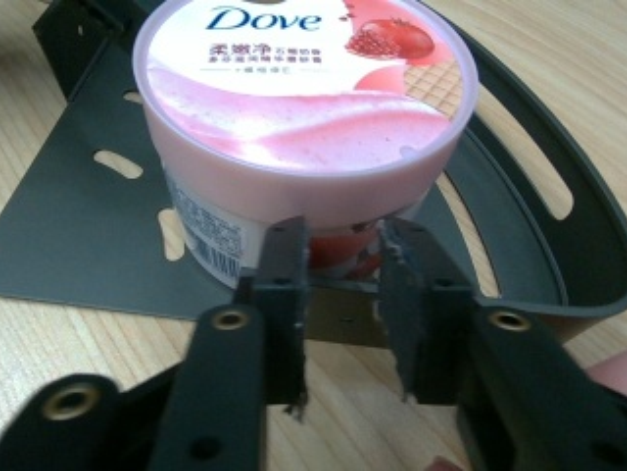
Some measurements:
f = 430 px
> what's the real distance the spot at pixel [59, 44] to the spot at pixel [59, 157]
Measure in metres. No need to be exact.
0.05
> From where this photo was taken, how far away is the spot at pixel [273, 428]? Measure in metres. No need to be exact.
0.13
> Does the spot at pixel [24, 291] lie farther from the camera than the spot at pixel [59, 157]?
nope
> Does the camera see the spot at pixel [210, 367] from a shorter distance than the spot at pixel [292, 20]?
yep
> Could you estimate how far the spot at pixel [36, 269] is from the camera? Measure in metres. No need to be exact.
0.15
